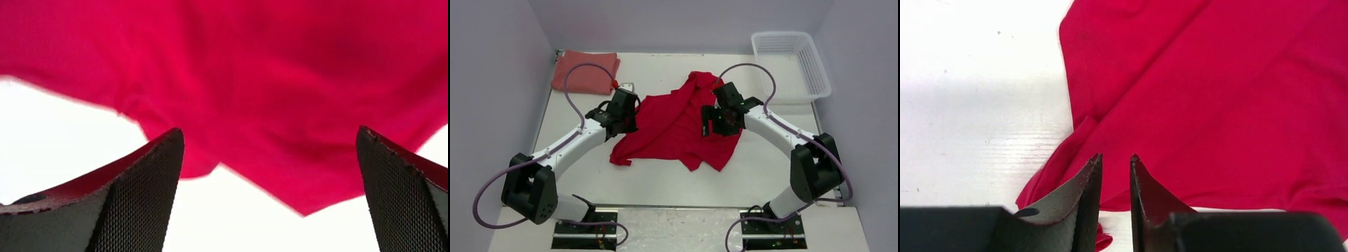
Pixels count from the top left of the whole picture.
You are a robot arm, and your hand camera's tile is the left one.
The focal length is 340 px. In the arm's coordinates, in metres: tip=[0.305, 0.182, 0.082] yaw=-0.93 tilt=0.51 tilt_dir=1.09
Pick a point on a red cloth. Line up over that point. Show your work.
Red cloth: at (276, 5)
Spot straight below the gripper: (296, 72)
Gap right in the picture ≈ -0.013 m
Gap up in the picture ≈ 0.042 m
Picture right, in the arm's axes = (cos(yaw), sin(yaw)) = (cos(-0.93), sin(-0.93)) = (0.598, -0.802)
Picture up, in the arm's axes = (-sin(yaw), cos(yaw)) = (0.802, 0.598)
Move = gap right * picture right + gap up * picture up = -0.013 * (0.598, -0.802) + 0.042 * (0.802, 0.598) = (0.026, 0.036) m
New position = tip + move = (0.305, 0.182) + (0.026, 0.036) = (0.331, 0.218) m
Distance to move = sqrt(0.026^2 + 0.036^2) = 0.044 m
Already lined up (within 0.02 m)? 0.044 >= 0.02, so no
